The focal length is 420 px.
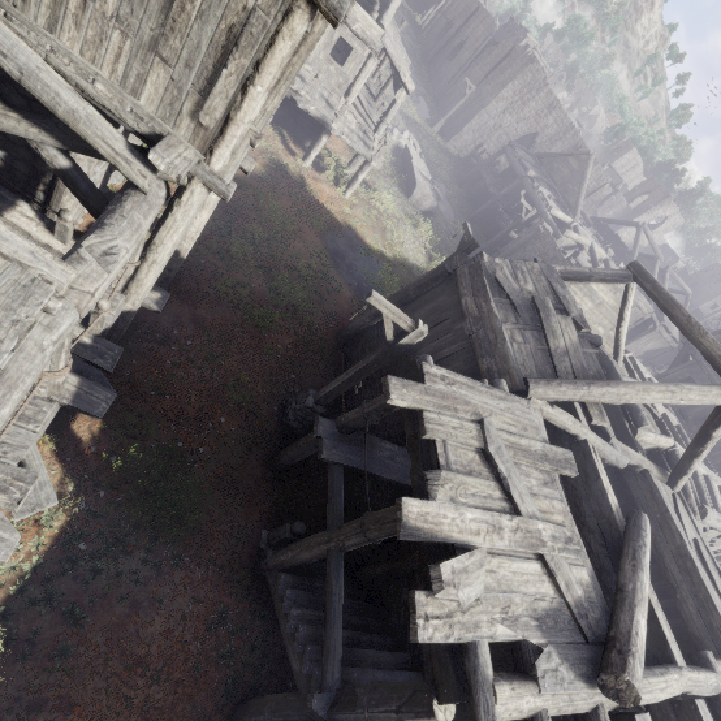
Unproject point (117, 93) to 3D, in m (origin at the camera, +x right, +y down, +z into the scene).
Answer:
(-3.22, -3.56, 5.62)

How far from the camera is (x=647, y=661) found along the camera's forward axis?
7095 millimetres

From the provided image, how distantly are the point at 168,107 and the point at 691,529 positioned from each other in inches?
639

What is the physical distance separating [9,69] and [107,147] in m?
1.12

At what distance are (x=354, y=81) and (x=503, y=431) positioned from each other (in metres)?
17.8

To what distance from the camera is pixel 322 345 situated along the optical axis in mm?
13573

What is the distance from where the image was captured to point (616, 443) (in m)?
10.8

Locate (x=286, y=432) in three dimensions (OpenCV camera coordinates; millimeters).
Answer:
(-1912, 1893, 11066)

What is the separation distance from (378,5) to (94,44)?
782 inches

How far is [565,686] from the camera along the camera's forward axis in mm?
4907

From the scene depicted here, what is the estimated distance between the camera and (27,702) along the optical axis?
5.92m

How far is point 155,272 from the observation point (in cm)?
755

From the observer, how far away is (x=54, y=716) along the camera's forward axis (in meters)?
6.00

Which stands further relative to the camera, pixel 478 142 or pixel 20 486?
pixel 478 142

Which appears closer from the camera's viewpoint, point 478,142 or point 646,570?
point 646,570

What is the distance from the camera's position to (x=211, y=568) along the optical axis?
27.1 feet

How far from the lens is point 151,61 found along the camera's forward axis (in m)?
5.39

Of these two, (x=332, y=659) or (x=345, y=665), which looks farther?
(x=345, y=665)

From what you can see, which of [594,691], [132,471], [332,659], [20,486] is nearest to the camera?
[594,691]

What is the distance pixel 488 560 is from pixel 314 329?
9811 millimetres

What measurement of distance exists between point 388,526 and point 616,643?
331cm

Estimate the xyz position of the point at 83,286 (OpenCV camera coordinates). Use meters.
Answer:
(-3.24, -0.87, 5.00)

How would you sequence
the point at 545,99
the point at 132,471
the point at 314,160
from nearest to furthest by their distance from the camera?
the point at 132,471 → the point at 314,160 → the point at 545,99
